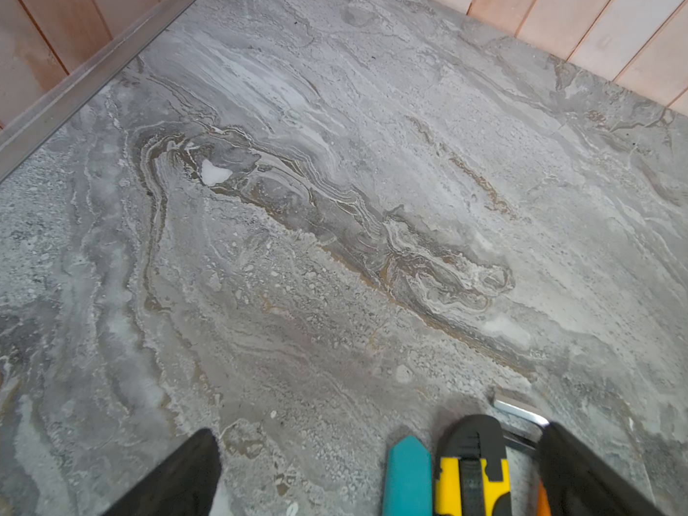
The z-distance from the camera to the yellow knife at (473, 483) is 16.5 cm.
The z-distance from the camera to point (683, 217) is 28.1 cm.
The z-distance from the camera to point (407, 285) is 22.4 cm.
The z-distance from the camera to point (323, 138) is 26.8 cm.
The z-distance from the camera to point (23, 449) is 17.2 cm.
The z-distance from the camera to point (588, 107) is 32.6 cm.
